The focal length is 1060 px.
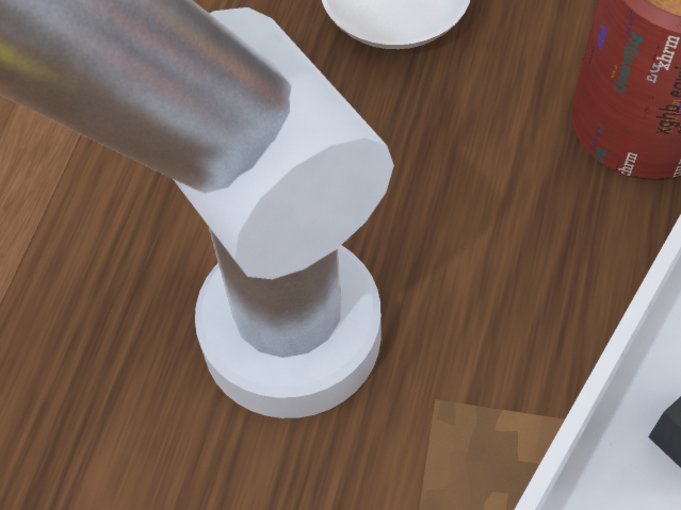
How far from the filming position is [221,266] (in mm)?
473

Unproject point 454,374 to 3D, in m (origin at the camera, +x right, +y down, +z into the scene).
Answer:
(0.059, 0.062, 0.549)

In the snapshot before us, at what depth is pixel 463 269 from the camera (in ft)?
1.902

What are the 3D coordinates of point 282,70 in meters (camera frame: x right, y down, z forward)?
(-0.021, -0.067, 0.390)

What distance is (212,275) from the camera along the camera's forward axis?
1.784ft

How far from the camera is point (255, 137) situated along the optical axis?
1.185ft

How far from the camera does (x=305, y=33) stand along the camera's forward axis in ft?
2.194

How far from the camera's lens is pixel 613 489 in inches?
20.12

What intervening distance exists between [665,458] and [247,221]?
26.5cm

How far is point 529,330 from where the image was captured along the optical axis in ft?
1.838

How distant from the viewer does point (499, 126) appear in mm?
628

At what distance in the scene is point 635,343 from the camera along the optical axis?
1.803ft

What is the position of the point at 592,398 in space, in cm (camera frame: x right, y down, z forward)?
(10.9, 6.2, 45.8)

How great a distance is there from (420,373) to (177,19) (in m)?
0.284
